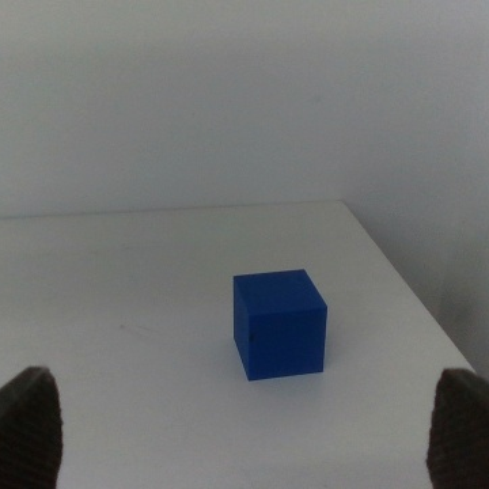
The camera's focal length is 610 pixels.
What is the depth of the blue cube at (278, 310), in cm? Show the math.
Actual size ≈ 6.9 cm
Edge pixels: (276, 272), (284, 376)
Size in pixels = √((284 - 276)² + (376 - 272)²) = 104 px
Distance = focal length · actual size / size in pixels = 610 · 6.9 / 104 = 40.5 cm
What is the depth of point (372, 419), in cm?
36.7
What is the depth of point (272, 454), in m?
0.343
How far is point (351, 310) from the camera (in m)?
0.477
